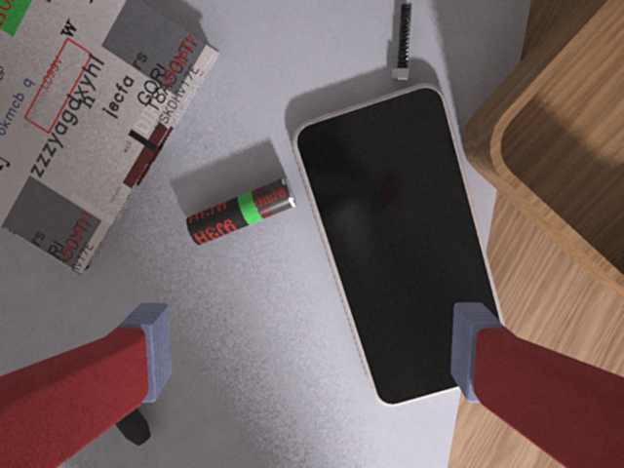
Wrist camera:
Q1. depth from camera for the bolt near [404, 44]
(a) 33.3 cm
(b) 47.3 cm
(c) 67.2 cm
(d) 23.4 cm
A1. (d) 23.4 cm

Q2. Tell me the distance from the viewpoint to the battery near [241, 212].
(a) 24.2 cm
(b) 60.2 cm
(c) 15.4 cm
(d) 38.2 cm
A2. (a) 24.2 cm

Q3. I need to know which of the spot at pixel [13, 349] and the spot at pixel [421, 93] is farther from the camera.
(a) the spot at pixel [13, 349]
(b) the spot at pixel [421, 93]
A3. (a) the spot at pixel [13, 349]

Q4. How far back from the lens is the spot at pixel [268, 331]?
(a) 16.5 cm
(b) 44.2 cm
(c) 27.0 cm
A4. (c) 27.0 cm

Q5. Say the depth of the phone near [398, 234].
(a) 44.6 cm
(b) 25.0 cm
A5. (b) 25.0 cm

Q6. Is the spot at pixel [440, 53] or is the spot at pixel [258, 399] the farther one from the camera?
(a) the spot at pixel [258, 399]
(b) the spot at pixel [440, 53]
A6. (a) the spot at pixel [258, 399]

